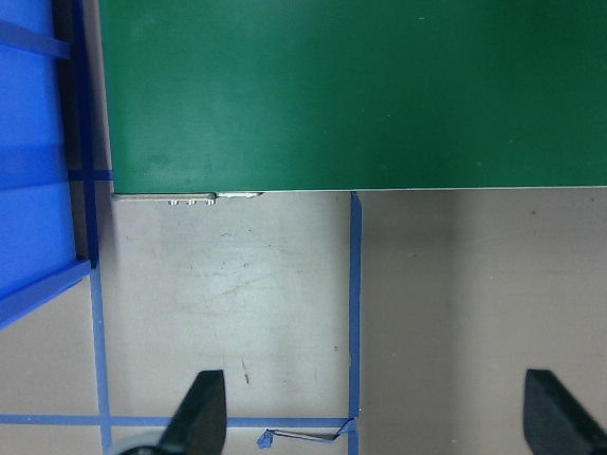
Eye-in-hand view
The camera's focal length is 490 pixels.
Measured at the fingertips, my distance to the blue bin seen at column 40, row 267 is 0.34 m.
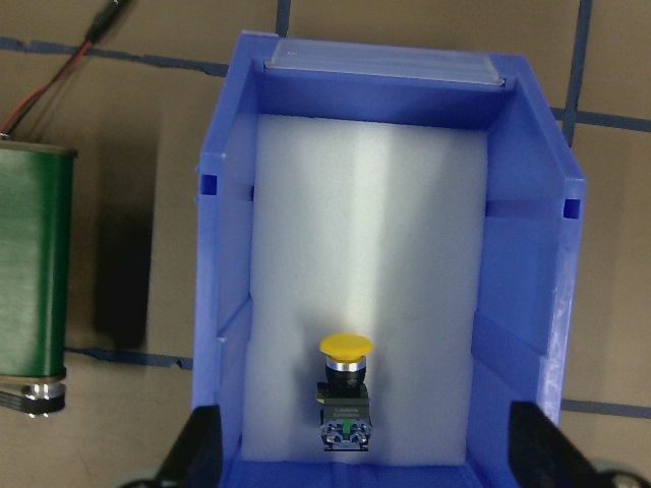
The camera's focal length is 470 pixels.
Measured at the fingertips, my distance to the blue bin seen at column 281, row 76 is 0.23 m.
